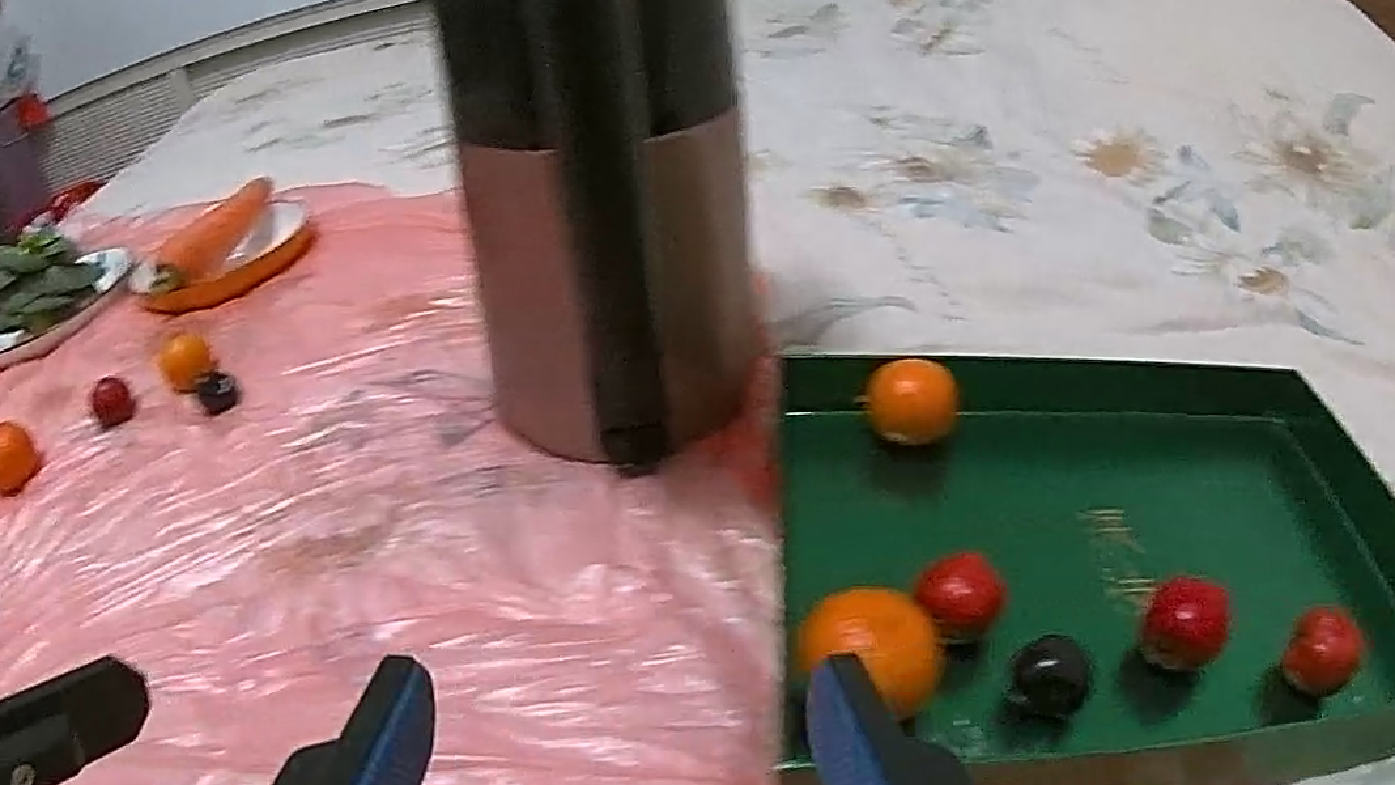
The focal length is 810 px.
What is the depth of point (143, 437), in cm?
42.9
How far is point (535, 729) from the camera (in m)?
0.248
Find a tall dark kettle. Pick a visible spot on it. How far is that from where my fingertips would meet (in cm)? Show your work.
Where the fingertips would meet: pixel (627, 682), depth ≈ 12.9 cm
Tall dark kettle: pixel (581, 39), depth ≈ 21.6 cm
Ahead = object depth - fingertip depth = 21.6 - 12.9 = 8.7 cm
Right of the fingertips ≈ -1.3 cm
Down from the fingertips ≈ -16.2 cm
Total distance = sqrt(ahead^2 + right^2 + down^2) = sqrt(8.7^2 + (-1.3)^2 + (-16.2)^2) = 18.4 cm
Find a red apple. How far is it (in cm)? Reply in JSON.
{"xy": [1183, 631], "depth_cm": 21.8}
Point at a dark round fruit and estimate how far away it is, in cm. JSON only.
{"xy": [1053, 671], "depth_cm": 22.2}
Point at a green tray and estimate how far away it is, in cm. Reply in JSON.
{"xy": [1097, 483], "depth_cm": 31.6}
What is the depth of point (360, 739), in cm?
9.3
